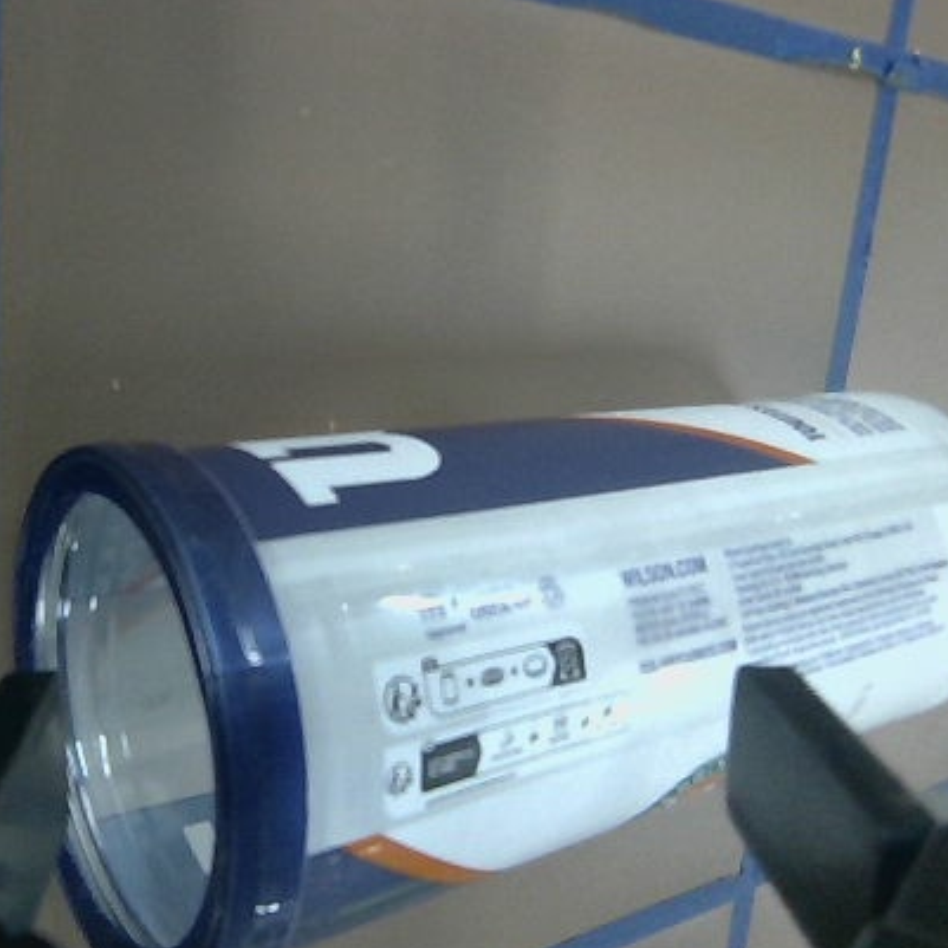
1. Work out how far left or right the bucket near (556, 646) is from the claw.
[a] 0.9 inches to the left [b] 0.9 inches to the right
b
